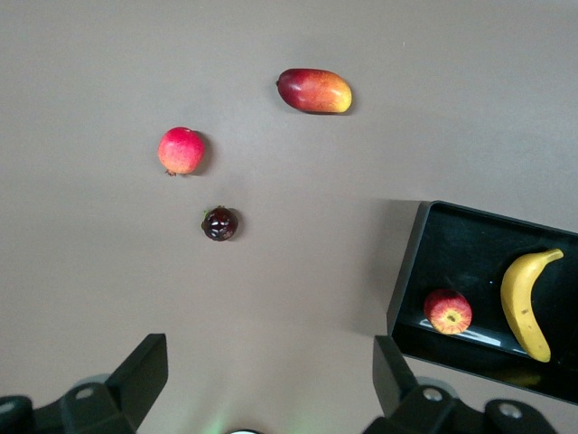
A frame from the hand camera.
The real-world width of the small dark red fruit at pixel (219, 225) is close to 2 inches.
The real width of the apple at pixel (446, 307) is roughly 3 inches.
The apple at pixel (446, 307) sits 22 inches from the camera.
